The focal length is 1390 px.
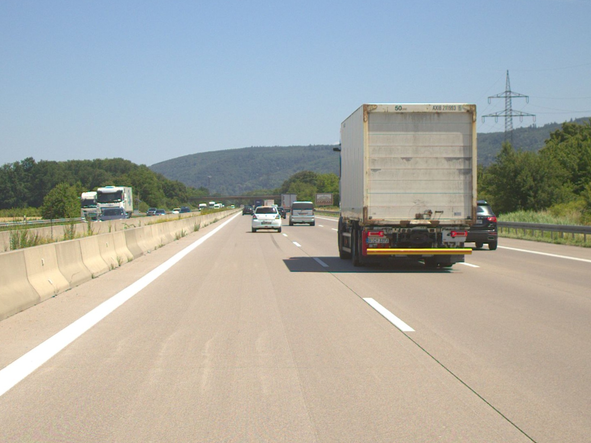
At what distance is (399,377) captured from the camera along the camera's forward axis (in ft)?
40.9

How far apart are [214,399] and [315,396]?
2.65 feet

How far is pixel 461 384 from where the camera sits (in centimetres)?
1195

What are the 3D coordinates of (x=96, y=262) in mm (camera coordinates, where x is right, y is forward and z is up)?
(-4104, 28568, -829)

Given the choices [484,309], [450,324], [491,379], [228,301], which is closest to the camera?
[491,379]

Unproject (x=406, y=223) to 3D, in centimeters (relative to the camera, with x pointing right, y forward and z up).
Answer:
(241, 3017, -3)

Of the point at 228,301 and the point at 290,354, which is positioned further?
the point at 228,301

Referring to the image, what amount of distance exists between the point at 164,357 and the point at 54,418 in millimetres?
3938

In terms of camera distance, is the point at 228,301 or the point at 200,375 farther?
the point at 228,301

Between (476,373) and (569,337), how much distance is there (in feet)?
12.4

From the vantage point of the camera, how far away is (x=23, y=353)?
14272 mm

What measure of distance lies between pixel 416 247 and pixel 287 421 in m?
22.7

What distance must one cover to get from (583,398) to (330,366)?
2.83m

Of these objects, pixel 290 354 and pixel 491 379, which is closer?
pixel 491 379

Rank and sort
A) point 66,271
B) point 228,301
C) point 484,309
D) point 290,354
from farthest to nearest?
point 66,271 → point 228,301 → point 484,309 → point 290,354

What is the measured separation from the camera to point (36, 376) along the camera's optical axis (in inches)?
481

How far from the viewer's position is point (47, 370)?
42.0 feet

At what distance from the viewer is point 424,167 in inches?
1187

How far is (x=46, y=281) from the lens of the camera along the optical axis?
21.9 m

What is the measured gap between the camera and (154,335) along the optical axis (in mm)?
16141

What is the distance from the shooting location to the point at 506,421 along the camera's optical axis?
9874 mm

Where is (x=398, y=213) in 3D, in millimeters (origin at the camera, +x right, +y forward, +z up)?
(2233, 30173, 165)

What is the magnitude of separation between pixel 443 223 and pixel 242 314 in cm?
1153
